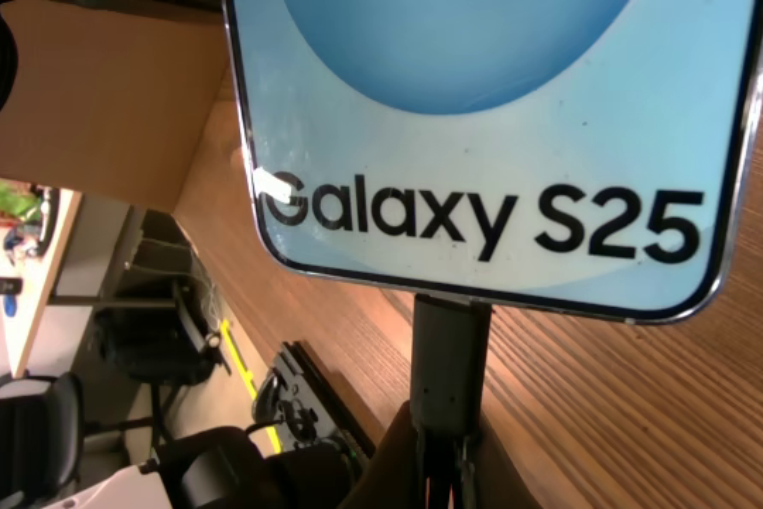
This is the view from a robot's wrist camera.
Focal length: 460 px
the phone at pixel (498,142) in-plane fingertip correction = 0.7 cm to the right, 6.0 cm up.
